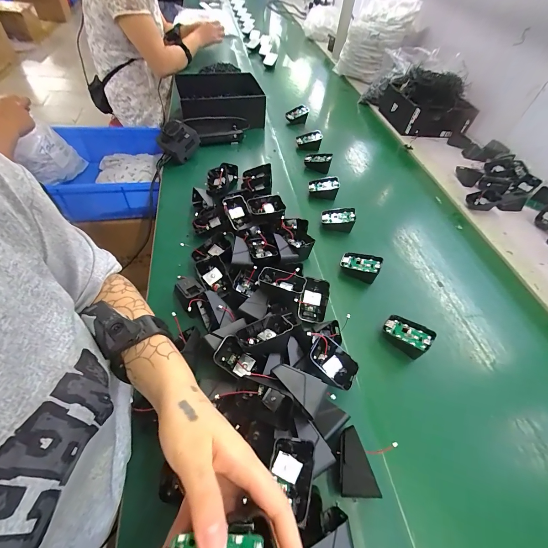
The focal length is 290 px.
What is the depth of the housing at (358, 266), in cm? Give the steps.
Edge pixels: (340, 261), (379, 272)
Real size ~ 7.5 cm
Apparent size = sqrt((379 - 340)**2 + (272 - 261)**2) = 41 px
Depth = focal length * real size / apparent size = 290 * 7.5 / 41 = 53.0 cm
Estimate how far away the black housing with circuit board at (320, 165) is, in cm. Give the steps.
Edge pixels: (303, 162), (331, 162)
Real size ~ 7.0 cm
Apparent size = 331 - 303 = 28 px
Depth = focal length * real size / apparent size = 290 * 7.0 / 28 = 72.5 cm
